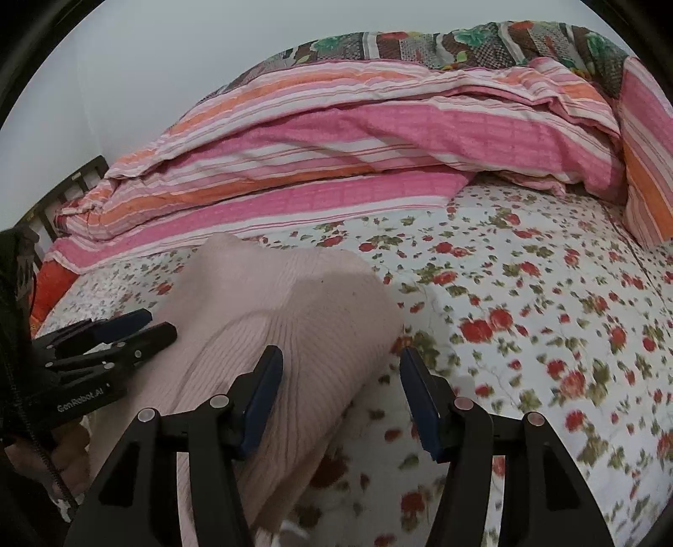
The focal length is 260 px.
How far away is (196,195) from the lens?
15.65 inches

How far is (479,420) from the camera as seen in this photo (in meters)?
0.065

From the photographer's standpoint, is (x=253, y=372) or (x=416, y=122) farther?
(x=416, y=122)

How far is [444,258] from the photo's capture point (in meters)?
0.225

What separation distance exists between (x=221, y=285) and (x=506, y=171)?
1.304 ft

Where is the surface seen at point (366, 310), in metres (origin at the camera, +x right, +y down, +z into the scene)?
(0.014, 0.013, 0.146)

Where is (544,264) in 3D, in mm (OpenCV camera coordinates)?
(191, -21, 188)

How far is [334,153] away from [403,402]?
31.6cm

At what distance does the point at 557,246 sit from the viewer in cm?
20.0

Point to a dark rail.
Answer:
[66, 185]

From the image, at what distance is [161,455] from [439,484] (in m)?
0.117

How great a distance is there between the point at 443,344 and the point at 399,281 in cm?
7.4

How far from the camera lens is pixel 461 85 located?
0.248 meters

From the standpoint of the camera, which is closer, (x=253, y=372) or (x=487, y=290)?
(x=253, y=372)

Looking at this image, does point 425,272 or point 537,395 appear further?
point 425,272

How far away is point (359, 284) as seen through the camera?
15.9cm

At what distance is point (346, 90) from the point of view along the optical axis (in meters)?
0.275

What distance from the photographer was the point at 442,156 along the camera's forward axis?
0.940 feet
